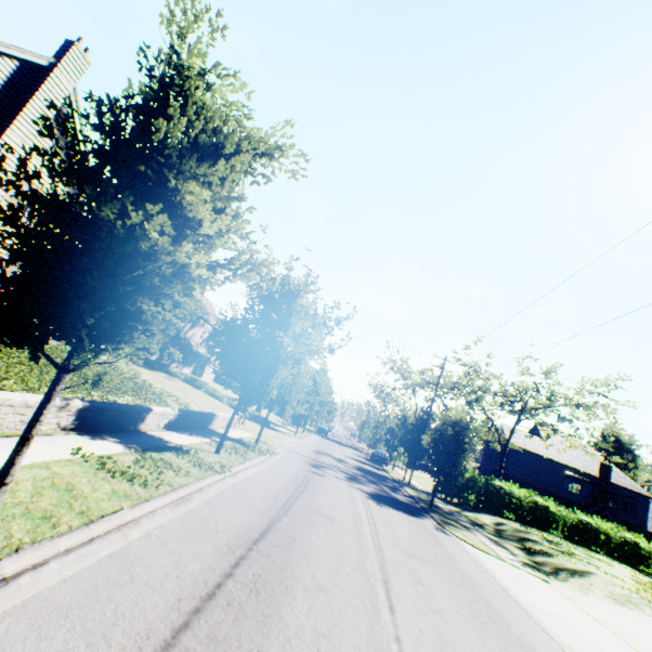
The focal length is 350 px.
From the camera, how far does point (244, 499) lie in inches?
356

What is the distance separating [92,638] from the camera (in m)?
3.29

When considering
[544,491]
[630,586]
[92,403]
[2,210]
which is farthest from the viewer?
[544,491]

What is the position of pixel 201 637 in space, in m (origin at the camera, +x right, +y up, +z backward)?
(-1.36, -3.41, -3.86)

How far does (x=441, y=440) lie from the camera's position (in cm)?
2229

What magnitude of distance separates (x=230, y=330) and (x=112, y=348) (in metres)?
8.08

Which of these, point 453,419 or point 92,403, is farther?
point 453,419

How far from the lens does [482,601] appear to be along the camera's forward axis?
8.65 metres

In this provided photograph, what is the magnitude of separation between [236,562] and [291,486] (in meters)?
7.13

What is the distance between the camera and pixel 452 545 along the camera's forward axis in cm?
1365

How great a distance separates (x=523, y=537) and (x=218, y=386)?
126 ft

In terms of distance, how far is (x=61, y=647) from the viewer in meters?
3.08

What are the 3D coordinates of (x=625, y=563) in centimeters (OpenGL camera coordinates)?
(2480, -1970, -2955)

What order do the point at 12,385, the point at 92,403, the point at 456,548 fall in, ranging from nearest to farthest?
1. the point at 92,403
2. the point at 12,385
3. the point at 456,548

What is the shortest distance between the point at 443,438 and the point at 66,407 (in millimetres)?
19170

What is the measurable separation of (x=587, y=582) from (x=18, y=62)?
3290cm

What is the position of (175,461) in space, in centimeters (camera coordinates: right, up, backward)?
(-410, -370, -947)

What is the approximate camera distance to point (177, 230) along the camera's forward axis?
504 cm

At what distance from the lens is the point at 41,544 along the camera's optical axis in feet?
13.4

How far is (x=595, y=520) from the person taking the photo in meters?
30.8

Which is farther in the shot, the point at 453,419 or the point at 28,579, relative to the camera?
the point at 453,419

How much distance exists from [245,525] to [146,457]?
3.21 metres

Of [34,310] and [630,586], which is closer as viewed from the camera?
[34,310]
